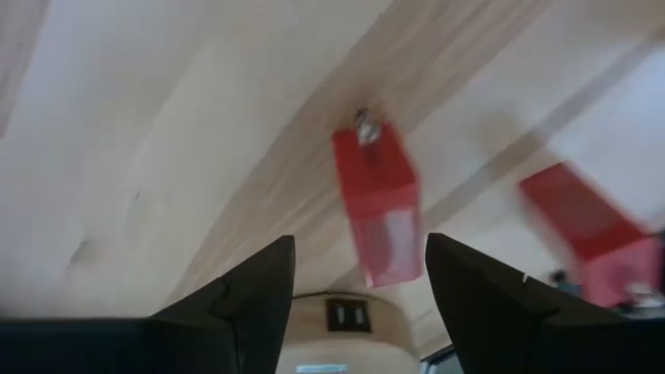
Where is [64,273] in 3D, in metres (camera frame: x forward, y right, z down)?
(0.188, -0.153, 0.047)

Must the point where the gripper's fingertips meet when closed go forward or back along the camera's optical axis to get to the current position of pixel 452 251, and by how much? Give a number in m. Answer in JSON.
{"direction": "back", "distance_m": 0.021}

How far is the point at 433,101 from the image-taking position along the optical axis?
0.146 m

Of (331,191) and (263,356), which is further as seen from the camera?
(331,191)

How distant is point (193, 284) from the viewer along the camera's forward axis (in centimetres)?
20.6

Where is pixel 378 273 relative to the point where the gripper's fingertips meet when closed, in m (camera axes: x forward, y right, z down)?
(0.015, 0.006, 0.012)

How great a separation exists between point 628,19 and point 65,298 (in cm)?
31.7

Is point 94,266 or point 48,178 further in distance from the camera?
point 94,266

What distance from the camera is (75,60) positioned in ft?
0.398

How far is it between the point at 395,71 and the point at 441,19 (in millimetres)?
25

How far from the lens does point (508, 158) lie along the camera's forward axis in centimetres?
17.0

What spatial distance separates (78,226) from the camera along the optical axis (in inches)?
6.64

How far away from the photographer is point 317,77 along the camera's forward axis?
13.5 cm

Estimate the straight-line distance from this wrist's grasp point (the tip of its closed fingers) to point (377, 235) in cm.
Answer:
0.9

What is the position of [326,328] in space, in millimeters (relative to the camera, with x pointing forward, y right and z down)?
(206, -5, 85)

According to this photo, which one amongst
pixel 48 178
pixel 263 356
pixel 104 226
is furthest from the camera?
pixel 104 226

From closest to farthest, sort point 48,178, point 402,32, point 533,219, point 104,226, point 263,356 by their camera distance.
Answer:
point 263,356
point 402,32
point 48,178
point 104,226
point 533,219

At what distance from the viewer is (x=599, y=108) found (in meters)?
0.157

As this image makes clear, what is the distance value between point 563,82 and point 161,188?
0.622 feet

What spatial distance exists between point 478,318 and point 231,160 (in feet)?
0.394

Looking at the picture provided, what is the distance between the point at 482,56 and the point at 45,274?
9.87 inches

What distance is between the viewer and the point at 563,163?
0.175 meters

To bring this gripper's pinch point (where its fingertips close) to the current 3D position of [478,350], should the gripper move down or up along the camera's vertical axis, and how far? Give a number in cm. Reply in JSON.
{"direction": "down", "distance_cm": 1.8}

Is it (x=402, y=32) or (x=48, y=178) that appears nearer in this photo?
(x=402, y=32)

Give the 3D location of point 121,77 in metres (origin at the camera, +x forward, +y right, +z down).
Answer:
(0.127, -0.081, -0.043)

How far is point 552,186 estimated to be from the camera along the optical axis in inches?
6.64

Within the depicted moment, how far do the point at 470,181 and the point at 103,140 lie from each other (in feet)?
0.571
